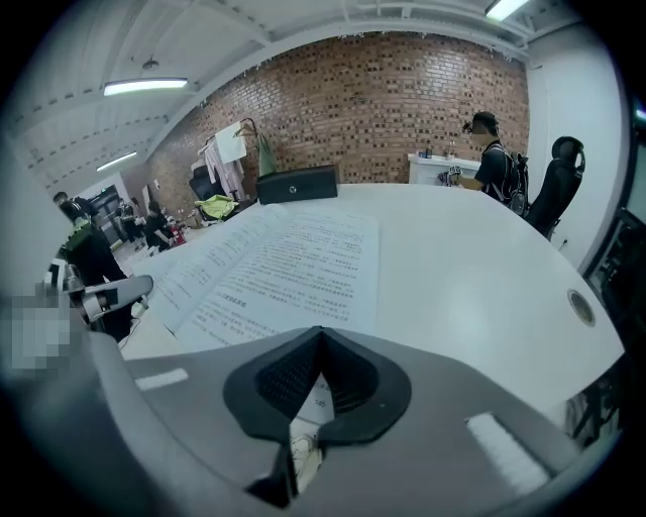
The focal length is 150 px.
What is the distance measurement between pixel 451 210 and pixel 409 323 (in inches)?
12.39

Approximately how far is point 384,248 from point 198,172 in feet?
8.972

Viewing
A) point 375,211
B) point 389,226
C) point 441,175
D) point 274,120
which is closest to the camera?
point 389,226

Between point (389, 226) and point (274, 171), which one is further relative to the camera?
point (274, 171)

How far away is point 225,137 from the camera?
5.324ft

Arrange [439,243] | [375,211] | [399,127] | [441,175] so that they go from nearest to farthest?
1. [439,243]
2. [375,211]
3. [441,175]
4. [399,127]

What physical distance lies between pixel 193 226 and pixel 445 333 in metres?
4.159

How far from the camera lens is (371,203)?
35.2 cm

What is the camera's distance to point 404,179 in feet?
5.808

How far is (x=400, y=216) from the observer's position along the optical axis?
11.12 inches

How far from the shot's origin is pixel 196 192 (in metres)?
1.821

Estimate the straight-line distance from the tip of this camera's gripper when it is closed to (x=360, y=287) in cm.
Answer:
7.8

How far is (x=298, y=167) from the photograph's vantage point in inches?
82.56

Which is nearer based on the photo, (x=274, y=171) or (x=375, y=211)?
(x=375, y=211)

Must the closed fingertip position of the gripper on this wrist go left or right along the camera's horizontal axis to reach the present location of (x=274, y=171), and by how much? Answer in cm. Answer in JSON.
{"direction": "left", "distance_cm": 63.7}

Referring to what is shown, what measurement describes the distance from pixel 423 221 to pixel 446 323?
0.209m

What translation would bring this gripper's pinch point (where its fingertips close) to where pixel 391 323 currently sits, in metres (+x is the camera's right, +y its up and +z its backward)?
(0.071, -0.012, -0.019)

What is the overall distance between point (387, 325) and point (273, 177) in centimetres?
50.3

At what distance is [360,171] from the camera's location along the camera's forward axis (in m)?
1.889

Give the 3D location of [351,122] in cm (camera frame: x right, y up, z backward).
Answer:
(37.5, 162.9, -154.0)

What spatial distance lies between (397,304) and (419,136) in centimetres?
222.9

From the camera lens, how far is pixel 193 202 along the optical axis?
3215 millimetres

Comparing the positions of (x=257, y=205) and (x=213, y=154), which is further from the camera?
(x=213, y=154)

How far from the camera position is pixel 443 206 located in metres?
0.300

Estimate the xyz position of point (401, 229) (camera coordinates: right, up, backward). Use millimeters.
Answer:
(137, 40, -244)

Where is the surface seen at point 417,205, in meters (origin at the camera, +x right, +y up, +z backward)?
(0.226, 0.113, -0.317)
